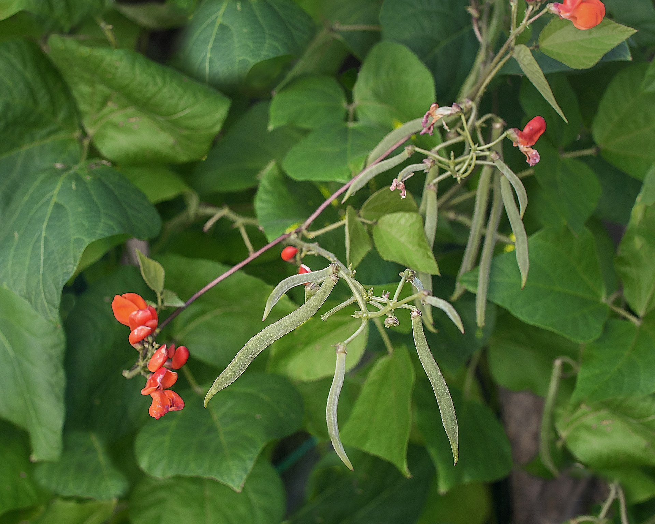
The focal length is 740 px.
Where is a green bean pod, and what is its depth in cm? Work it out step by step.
Position in the image: (436, 384)
Edges: (412, 310), (456, 462)
Size in pixels = sqrt((456 - 412)**2 + (462 - 310)**2) = 158 px
True size ~ 6.9 cm
Distance = focal length * true size / size in pixels = 740 * 6.9 / 158 = 32.3 cm
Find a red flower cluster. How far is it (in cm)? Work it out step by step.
Position in the image: (164, 380)
Edges: (158, 418), (171, 344)
Size in pixels = sqrt((171 - 158)**2 + (418 - 344)**2) = 75 px
True size ~ 3.8 cm
Distance = focal length * true size / size in pixels = 740 * 3.8 / 75 = 37.5 cm
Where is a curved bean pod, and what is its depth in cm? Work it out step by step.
Position in the image: (270, 337)
Edges: (204, 400), (336, 278)
Size in pixels = sqrt((336 - 204)**2 + (400 - 278)**2) = 180 px
True size ~ 7.9 cm
Distance = focal length * true size / size in pixels = 740 * 7.9 / 180 = 32.5 cm
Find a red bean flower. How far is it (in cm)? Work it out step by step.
Position in the image: (528, 138)
Edges: (527, 162), (533, 118)
Size in pixels = sqrt((533 - 527)**2 + (162 - 118)**2) = 44 px
True size ~ 2.3 cm
Distance = focal length * true size / size in pixels = 740 * 2.3 / 44 = 38.7 cm
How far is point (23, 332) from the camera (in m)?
0.488
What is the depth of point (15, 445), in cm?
53.8
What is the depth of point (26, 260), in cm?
44.3
